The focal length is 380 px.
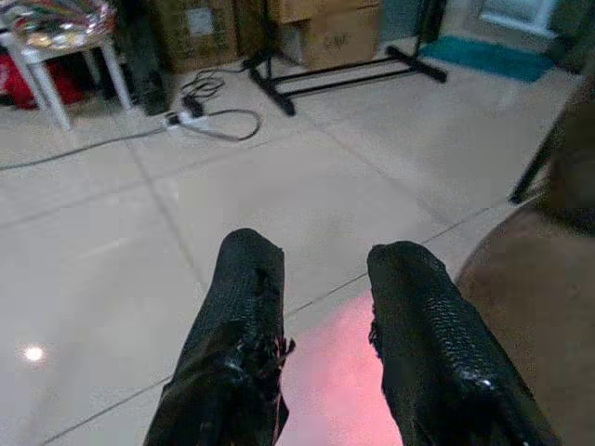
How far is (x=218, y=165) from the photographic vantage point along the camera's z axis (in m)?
1.067

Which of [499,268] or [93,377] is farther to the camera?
[93,377]

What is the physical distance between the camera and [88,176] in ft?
3.424

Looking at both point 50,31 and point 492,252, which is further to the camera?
point 50,31

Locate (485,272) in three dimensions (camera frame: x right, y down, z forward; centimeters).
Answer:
(16.3, 4.7, 33.0)

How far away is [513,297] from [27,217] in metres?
1.048

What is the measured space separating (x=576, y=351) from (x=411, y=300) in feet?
0.821

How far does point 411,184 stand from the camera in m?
0.993

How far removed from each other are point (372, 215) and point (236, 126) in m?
0.570

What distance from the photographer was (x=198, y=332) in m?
0.066

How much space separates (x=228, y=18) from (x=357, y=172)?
923mm

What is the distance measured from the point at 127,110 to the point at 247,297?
143.5 centimetres

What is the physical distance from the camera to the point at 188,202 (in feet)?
3.149

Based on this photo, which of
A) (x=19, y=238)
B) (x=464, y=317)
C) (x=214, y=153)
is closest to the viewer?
(x=464, y=317)

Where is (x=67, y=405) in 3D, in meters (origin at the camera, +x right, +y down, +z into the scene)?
(-0.379, 0.307, 0.619)

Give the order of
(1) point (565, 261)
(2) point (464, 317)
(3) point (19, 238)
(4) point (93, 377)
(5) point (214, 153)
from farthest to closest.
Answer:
(5) point (214, 153) > (3) point (19, 238) > (4) point (93, 377) > (1) point (565, 261) > (2) point (464, 317)

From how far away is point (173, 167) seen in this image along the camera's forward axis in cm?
106.7

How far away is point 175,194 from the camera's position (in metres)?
0.979

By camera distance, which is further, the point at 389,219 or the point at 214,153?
the point at 214,153

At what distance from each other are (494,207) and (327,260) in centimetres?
44.2

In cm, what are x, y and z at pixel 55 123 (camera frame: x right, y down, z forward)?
(-81.6, -31.9, 126.5)

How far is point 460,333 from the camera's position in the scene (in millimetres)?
61

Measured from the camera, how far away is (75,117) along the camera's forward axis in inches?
50.63
